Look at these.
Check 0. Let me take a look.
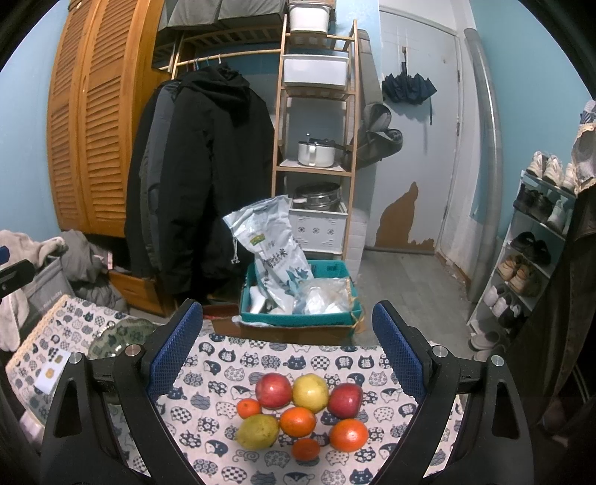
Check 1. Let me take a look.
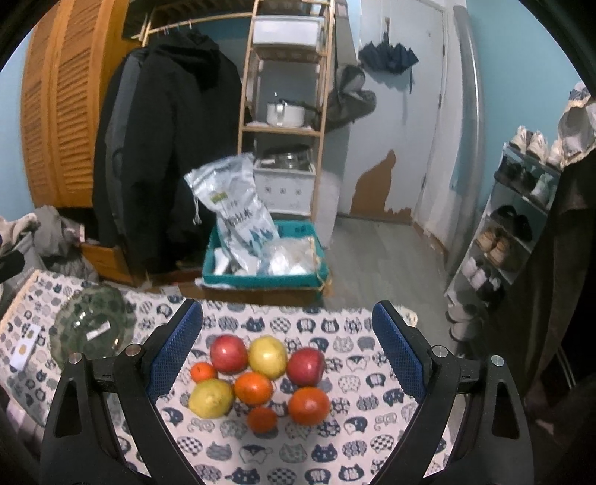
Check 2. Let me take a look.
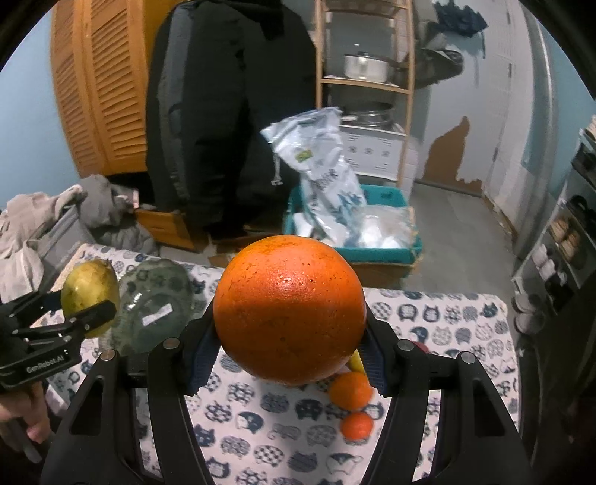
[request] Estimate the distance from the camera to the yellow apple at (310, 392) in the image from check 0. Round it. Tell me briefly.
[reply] Depth: 13 inches.
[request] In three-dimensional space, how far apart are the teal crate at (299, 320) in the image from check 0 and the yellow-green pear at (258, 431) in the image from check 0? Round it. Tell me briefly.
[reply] 15 inches
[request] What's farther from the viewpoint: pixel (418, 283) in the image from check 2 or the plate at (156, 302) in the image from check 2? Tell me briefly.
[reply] Probably pixel (418, 283) in the image from check 2.
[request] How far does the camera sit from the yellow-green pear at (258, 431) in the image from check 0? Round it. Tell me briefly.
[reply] Depth: 10 inches.
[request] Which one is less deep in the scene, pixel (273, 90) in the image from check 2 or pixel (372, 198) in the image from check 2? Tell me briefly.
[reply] Pretty sure it's pixel (273, 90) in the image from check 2.
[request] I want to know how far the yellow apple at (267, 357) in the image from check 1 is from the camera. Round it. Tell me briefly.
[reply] Maybe 14 inches.
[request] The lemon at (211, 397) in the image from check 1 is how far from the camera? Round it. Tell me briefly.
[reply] Approximately 10 inches.
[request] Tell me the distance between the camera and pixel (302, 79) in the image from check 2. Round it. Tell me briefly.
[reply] It's about 23 inches away.
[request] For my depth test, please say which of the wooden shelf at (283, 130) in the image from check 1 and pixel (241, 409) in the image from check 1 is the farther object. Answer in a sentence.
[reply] It's the wooden shelf at (283, 130) in the image from check 1.
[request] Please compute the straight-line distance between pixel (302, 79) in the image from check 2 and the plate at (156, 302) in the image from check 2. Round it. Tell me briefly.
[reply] Around 28 inches, point to point.
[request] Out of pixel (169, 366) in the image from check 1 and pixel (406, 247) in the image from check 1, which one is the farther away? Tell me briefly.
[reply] It's pixel (406, 247) in the image from check 1.
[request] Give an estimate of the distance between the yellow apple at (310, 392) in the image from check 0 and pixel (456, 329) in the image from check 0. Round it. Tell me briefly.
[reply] About 43 inches apart.
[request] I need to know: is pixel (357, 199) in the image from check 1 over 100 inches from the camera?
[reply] Nope.
